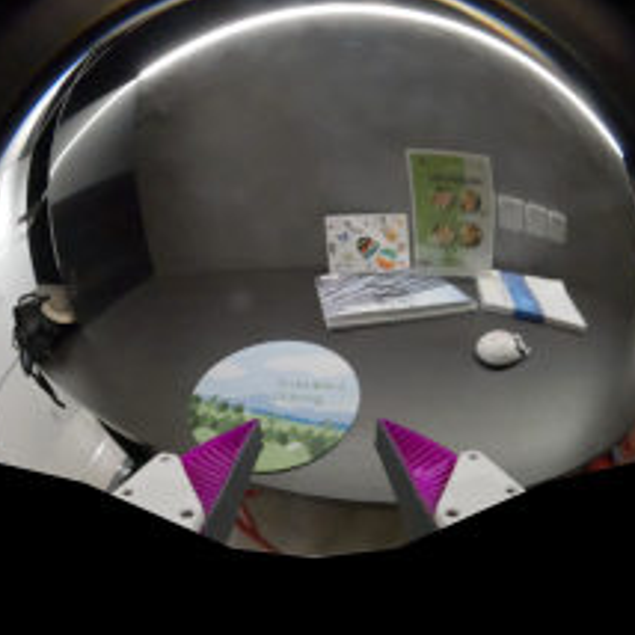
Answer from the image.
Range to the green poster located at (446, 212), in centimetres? That's 51.9 centimetres.
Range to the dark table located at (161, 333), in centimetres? That's 47.7 centimetres.
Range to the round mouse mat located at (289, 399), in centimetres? That's 30.2 centimetres.
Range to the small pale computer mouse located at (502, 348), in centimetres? That's 29.7 centimetres.
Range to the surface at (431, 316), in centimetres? That's 44.3 centimetres.
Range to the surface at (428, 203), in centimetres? That's 52.0 centimetres.
